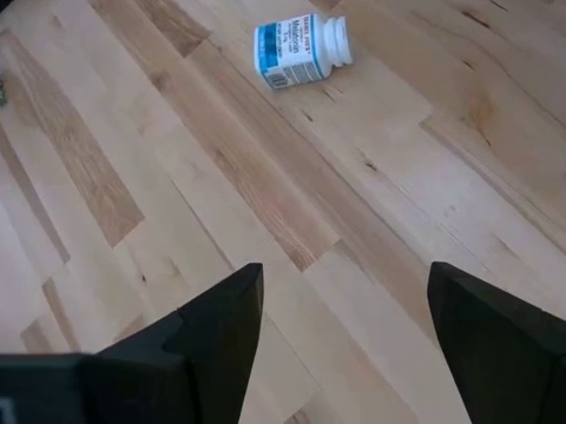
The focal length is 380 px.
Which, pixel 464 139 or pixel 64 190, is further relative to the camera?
pixel 64 190

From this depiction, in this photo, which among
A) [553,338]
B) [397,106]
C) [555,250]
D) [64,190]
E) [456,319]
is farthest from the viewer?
[64,190]

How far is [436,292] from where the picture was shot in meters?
0.097

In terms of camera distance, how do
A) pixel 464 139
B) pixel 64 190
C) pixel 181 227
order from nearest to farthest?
pixel 464 139
pixel 181 227
pixel 64 190

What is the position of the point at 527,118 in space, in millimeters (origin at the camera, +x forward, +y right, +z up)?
(284, 191, 73)

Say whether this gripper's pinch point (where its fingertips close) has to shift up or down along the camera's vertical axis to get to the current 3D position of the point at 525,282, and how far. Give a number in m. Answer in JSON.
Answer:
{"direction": "down", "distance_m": 0.030}

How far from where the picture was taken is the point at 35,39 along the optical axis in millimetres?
521

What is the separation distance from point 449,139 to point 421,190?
0.158 ft

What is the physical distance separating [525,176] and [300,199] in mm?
179

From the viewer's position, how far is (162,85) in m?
0.424

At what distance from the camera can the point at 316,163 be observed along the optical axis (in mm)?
338

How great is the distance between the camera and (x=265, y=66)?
336 millimetres

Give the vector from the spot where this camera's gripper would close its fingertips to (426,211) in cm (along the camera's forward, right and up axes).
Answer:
(18.8, 9.4, 2.0)

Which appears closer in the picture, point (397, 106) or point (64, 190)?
point (397, 106)

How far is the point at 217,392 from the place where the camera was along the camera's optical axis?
71 millimetres

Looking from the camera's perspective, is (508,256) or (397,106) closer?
(508,256)

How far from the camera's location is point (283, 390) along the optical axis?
301mm

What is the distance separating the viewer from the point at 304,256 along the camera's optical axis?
12.67 inches

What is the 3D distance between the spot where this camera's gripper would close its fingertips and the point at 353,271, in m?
0.202

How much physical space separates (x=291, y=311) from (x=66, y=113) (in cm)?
35.7

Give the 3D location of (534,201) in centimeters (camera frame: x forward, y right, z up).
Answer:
(26.9, 18.7, 0.8)

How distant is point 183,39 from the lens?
0.430 metres

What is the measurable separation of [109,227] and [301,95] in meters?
0.233

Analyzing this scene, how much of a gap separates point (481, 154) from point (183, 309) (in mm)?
284

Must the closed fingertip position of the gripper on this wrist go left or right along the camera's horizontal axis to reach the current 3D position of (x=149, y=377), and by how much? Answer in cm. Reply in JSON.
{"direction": "left", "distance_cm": 3.6}

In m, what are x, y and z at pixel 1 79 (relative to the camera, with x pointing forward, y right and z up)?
(0.524, -0.361, 0.171)

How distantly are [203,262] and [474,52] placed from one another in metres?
0.298
